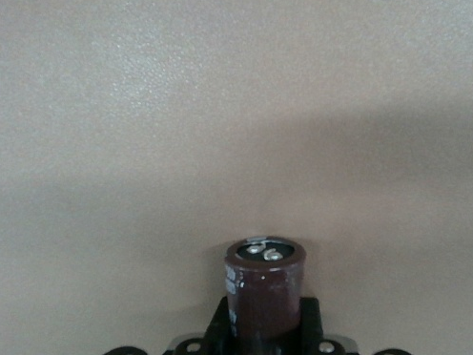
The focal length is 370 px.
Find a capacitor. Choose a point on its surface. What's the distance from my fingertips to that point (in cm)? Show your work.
Where the fingertips would meet: at (268, 331), depth ≈ 16.4 cm
Capacitor: at (264, 266), depth ≈ 12.3 cm
Ahead = object depth - fingertip depth = 12.3 - 16.4 = -4.1 cm
Right of the fingertips ≈ 0.1 cm
Down from the fingertips ≈ -3.7 cm
Straight-line distance = √(ahead² + right² + down²) = √((-4.1)² + 0.1² + (-3.7)²) = 5.5 cm
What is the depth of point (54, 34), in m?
0.133
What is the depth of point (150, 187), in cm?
14.5
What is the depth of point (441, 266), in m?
0.149
